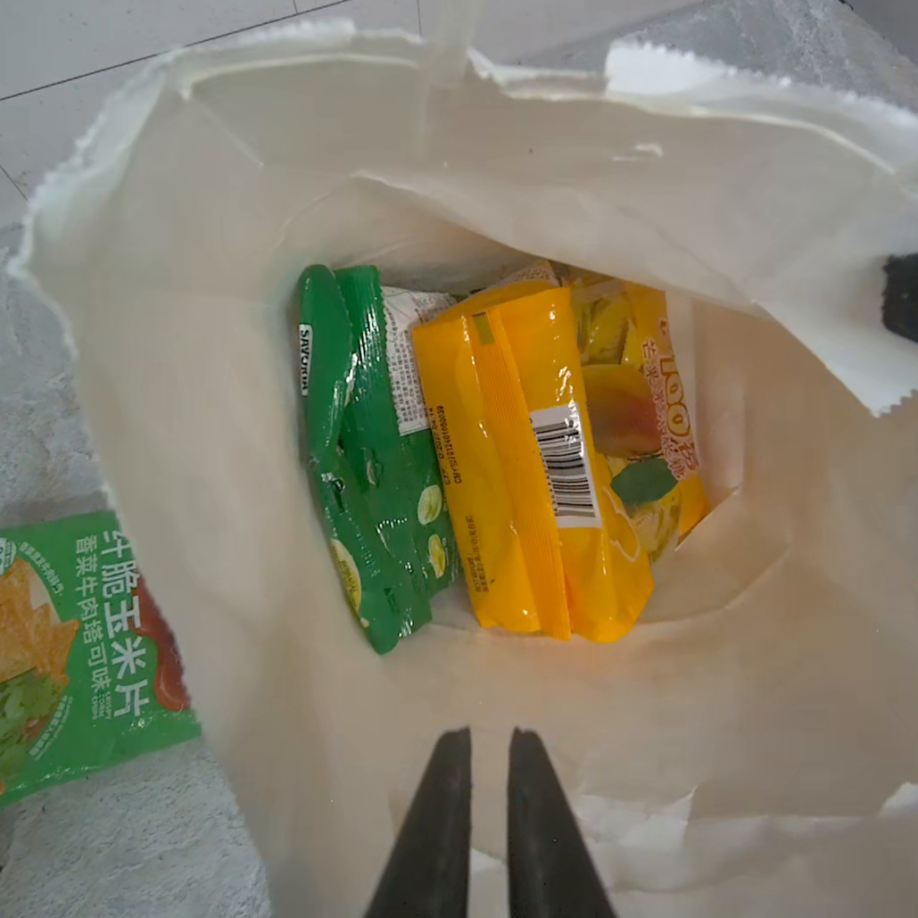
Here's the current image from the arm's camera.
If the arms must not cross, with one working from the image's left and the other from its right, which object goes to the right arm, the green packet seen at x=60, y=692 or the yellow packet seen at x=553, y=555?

The yellow packet

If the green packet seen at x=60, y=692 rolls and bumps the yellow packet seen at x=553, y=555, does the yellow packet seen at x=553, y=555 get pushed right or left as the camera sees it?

Right

